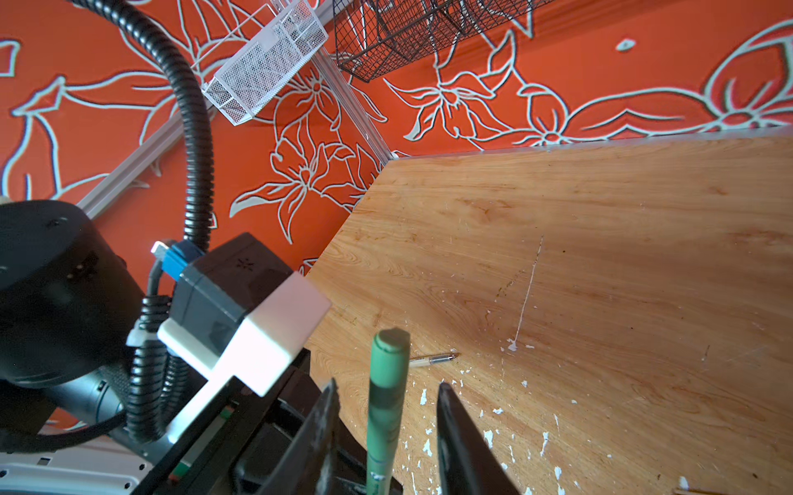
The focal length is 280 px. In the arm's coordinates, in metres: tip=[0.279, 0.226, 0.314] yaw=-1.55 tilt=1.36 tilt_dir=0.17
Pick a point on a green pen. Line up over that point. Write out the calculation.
Green pen: at (383, 427)
Going straight down, the gripper lands: below the picture
Gap right in the picture ≈ 0.000 m
Gap up in the picture ≈ -0.009 m, ignoring height (the point only appears above the landing spot because of the viewpoint)
Picture right, in the arm's axes = (cos(yaw), sin(yaw)) = (cos(-1.55), sin(-1.55)) = (0.021, -1.000)
Picture up, in the arm's axes = (-sin(yaw), cos(yaw)) = (1.000, 0.021)
Move = gap right × picture right + gap up × picture up = 0.000 × (0.021, -1.000) + (-0.009) × (1.000, 0.021) = (-0.009, 0.000) m
New position = tip + move = (0.279, 0.226) + (-0.009, 0.000) = (0.270, 0.226) m
Length of the move = √((-0.009)² + 0.000²) = 0.009 m
Already lined up (within 0.02 m)? 0.009 < 0.02, so yes
